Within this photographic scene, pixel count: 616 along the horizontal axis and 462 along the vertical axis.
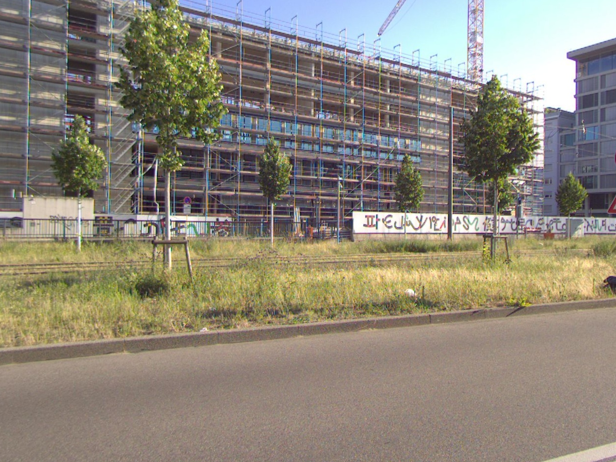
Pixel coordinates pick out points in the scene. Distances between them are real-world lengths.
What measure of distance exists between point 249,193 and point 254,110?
26.5ft

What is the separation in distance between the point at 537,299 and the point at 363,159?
48752mm

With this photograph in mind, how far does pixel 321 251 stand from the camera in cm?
2372

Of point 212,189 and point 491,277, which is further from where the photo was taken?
point 212,189

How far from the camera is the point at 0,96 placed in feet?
120

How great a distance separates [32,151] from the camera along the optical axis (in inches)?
1481

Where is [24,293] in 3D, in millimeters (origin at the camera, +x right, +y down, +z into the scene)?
(-4925, 1045, 8587)

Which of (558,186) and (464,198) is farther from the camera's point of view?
(464,198)

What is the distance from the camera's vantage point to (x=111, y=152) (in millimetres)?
42224

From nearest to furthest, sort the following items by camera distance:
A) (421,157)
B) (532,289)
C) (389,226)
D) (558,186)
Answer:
(532,289), (558,186), (389,226), (421,157)

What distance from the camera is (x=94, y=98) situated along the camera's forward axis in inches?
1631

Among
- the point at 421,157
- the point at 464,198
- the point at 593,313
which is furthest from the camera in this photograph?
the point at 464,198

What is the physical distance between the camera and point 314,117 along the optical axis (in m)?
51.6

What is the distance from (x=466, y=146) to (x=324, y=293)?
8387 mm

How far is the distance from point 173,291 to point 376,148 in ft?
162

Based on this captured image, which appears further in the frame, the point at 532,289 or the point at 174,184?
the point at 174,184

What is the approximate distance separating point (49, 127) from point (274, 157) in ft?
70.6

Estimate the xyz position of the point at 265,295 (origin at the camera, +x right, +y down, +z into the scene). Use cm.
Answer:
(-71, 102, 817)

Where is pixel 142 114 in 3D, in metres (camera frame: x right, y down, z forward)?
(-3.19, -2.17, 9.37)

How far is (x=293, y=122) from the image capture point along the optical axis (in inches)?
1960

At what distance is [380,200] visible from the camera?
2281 inches

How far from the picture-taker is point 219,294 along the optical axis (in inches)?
313

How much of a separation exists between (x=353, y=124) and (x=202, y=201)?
1927 centimetres
